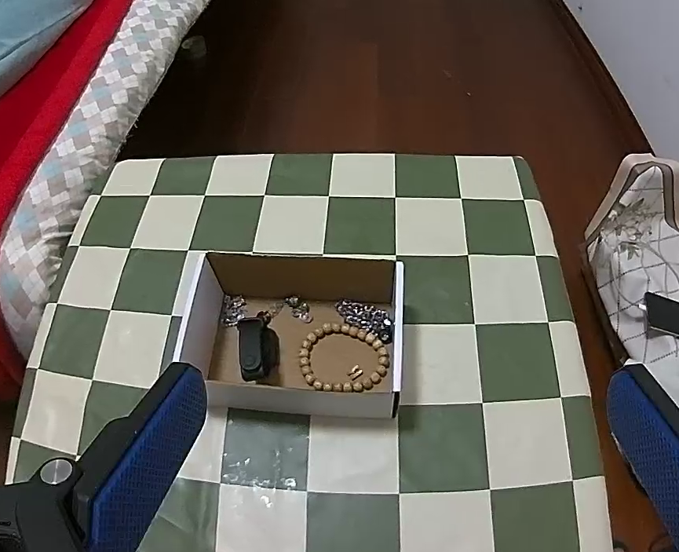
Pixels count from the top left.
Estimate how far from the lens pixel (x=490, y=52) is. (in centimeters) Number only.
150
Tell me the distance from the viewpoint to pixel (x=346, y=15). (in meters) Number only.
1.66
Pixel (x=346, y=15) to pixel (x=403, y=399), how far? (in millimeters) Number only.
1655
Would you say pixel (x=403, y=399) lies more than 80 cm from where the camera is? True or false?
false
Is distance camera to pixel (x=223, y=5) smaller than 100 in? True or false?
true
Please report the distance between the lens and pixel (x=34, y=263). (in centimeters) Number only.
52
